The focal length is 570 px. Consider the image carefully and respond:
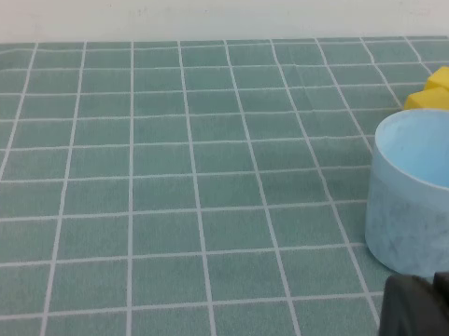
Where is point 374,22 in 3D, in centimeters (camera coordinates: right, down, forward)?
(16.3, -15.8, 62.4)

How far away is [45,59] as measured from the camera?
1.846 ft

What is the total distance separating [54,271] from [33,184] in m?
0.088

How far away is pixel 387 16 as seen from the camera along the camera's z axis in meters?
0.621

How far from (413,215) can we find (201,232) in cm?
13.6

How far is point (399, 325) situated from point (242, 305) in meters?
0.243

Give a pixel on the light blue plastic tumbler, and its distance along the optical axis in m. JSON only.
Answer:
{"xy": [433, 193], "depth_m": 0.316}

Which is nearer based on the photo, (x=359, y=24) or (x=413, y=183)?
(x=413, y=183)

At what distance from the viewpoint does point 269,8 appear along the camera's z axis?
23.62 inches

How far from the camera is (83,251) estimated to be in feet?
1.201

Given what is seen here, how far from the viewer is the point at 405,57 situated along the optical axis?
594 mm

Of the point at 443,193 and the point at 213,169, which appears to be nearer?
the point at 443,193

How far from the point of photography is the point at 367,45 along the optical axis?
2.011 feet

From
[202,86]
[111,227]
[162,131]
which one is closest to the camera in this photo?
[111,227]

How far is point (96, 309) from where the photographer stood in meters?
0.332

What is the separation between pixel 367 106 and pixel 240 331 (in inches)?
10.71

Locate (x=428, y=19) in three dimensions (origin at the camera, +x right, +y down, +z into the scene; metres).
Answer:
(0.221, -0.163, 0.629)

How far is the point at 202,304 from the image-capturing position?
13.31 inches
